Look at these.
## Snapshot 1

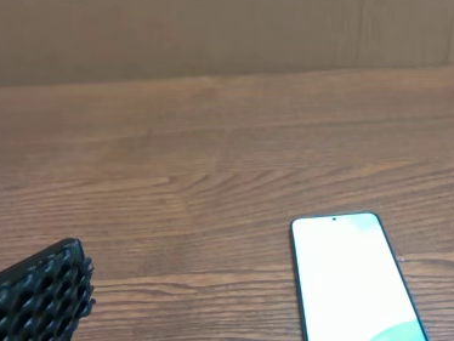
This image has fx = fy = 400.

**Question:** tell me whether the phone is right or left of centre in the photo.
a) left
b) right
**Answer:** b

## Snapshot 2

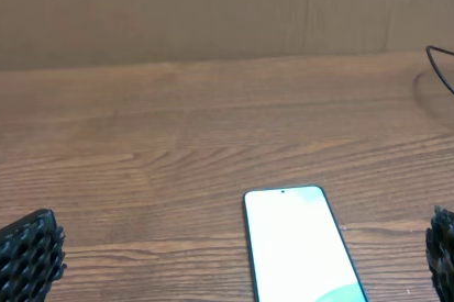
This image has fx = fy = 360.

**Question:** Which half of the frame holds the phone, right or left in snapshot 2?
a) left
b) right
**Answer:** b

